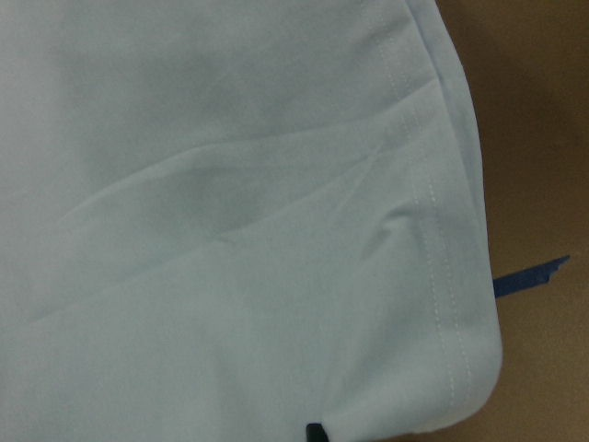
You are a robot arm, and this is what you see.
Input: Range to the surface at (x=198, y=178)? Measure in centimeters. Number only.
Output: 23.2
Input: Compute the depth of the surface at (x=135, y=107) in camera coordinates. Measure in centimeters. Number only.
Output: 24.3
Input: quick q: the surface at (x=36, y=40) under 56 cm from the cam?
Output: yes
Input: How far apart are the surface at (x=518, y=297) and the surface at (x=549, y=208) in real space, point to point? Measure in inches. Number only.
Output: 1.8
